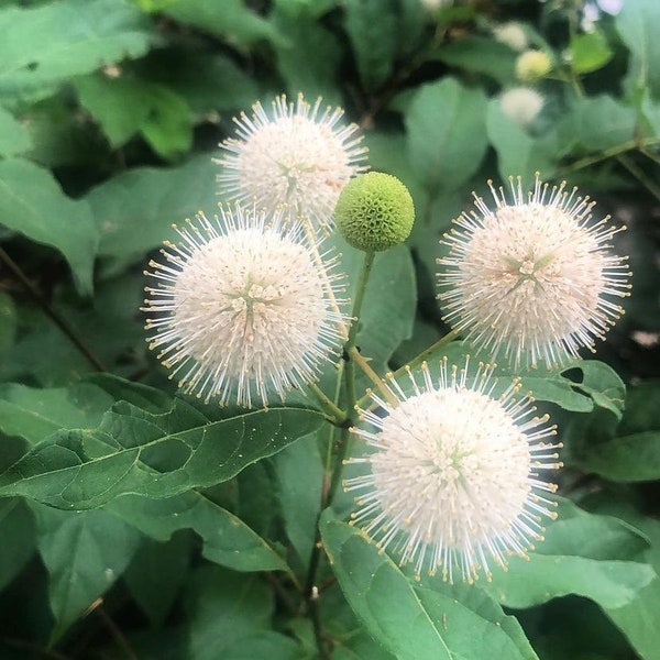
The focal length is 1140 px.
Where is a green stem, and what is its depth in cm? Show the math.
Position in the image: (334, 455)
Edges: (321, 657), (367, 254)
Size in pixels = sqrt((367 - 321)**2 + (657 - 254)**2) = 406 px
Physical size ~ 7.4 cm
Depth = focal length * physical size / size in pixels = 1140 * 7.4 / 406 = 20.8 cm
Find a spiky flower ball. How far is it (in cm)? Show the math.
Position in the image: (454, 472)
Edges: (443, 578), (465, 362)
Size in pixels = sqrt((465 - 443)**2 + (578 - 362)**2) = 217 px
Physical size ~ 3.4 cm
Depth = focal length * physical size / size in pixels = 1140 * 3.4 / 217 = 17.9 cm
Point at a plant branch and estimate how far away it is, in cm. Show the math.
Position in the image: (417, 360)
Edges: (356, 405), (455, 331)
Size in pixels = sqrt((455 - 356)**2 + (405 - 331)**2) = 124 px
Physical size ~ 2.0 cm
Depth = focal length * physical size / size in pixels = 1140 * 2.0 / 124 = 18.4 cm
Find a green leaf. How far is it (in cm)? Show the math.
Position in the image: (205, 524)
Edges: (114, 499), (288, 570)
Size in pixels = sqrt((288 - 114)**2 + (570 - 499)**2) = 188 px
Physical size ~ 3.3 cm
Depth = focal length * physical size / size in pixels = 1140 * 3.3 / 188 = 20.0 cm
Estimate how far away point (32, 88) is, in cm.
22.2
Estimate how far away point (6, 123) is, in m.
0.217
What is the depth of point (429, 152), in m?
0.269
